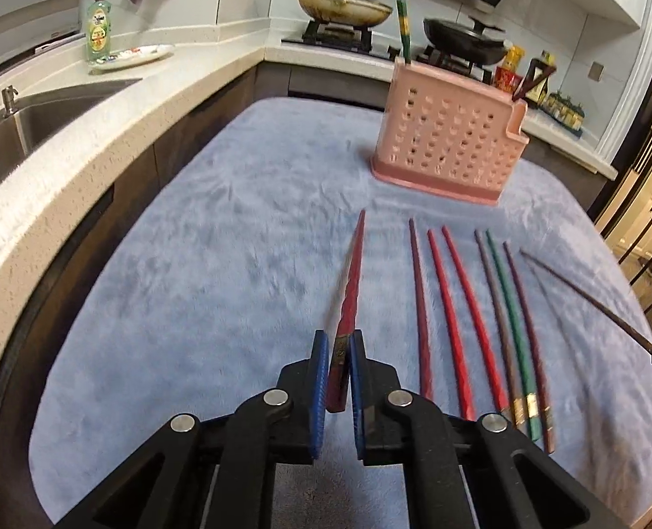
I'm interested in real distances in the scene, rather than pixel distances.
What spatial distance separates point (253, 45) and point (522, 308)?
2.539ft

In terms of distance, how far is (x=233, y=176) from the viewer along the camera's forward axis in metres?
0.313

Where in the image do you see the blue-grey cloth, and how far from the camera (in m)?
(213, 260), 0.233 m

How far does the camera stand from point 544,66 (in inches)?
29.59

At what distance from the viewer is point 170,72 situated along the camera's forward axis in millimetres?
382

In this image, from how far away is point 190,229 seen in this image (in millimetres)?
251

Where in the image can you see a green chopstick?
(404, 34)

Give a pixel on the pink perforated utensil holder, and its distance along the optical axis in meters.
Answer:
(446, 151), 0.316 meters

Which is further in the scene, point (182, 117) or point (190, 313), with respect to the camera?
point (182, 117)

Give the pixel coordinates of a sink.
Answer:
(39, 121)

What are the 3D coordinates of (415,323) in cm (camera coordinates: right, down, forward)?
(6.8, 4.5, 22.2)

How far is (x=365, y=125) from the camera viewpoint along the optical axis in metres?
0.470

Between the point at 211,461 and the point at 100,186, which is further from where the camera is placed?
the point at 100,186

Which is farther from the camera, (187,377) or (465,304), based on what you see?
(465,304)

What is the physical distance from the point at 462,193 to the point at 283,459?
1.214 feet

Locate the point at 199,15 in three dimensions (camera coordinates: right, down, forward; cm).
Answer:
(-34.1, -64.5, 54.2)

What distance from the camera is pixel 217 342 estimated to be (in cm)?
18.8

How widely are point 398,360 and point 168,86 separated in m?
0.429

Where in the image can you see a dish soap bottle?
[97, 27]

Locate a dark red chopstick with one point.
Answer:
(351, 285)

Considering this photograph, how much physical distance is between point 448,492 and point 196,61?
639 millimetres

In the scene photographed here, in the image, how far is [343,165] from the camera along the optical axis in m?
0.363

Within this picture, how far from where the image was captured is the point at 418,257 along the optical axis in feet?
0.882
